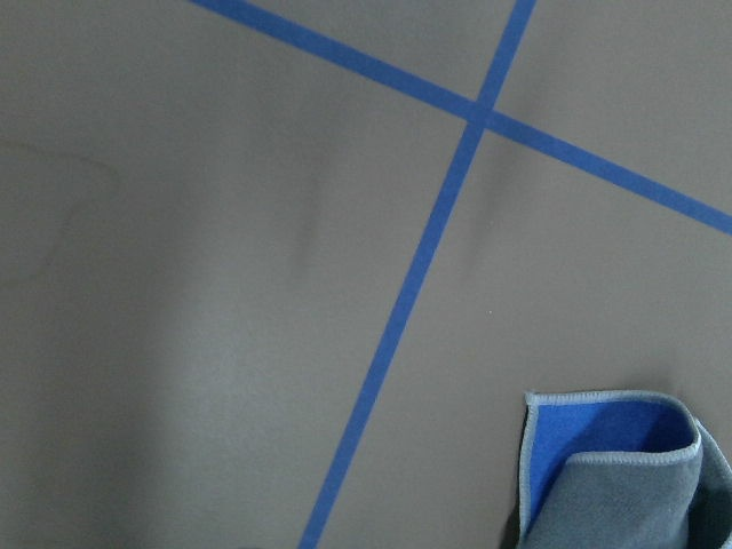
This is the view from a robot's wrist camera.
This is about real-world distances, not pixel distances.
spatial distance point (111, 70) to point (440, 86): 15 cm
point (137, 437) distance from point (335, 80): 20 cm
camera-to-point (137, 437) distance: 27 cm
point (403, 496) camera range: 30 cm
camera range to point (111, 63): 24 cm
